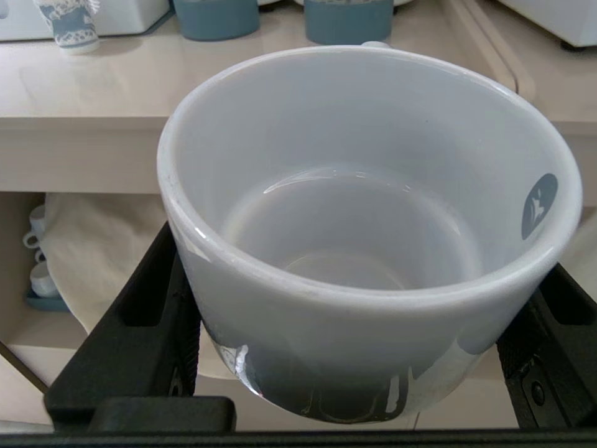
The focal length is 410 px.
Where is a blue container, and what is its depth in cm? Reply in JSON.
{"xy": [213, 19], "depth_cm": 54.6}
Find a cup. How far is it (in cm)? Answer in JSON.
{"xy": [30, 240], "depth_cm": 82.7}
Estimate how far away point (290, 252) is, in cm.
13.5
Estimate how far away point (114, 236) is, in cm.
74.4
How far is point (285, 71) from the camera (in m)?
0.112
